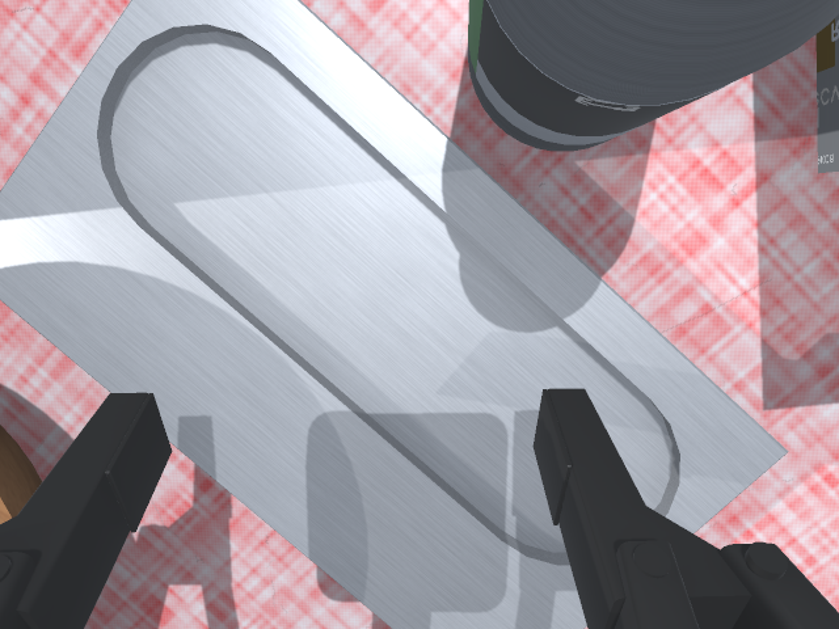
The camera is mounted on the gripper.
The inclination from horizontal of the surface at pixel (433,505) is 0°.
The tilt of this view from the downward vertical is 11°.
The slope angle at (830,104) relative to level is 90°.
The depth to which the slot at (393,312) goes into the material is 0.5 centimeters.
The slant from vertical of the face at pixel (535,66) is 1°.
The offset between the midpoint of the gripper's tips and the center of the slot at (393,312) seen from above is 1.8 centimeters.
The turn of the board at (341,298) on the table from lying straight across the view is 42°.
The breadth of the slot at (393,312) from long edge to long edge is 4.9 centimeters.
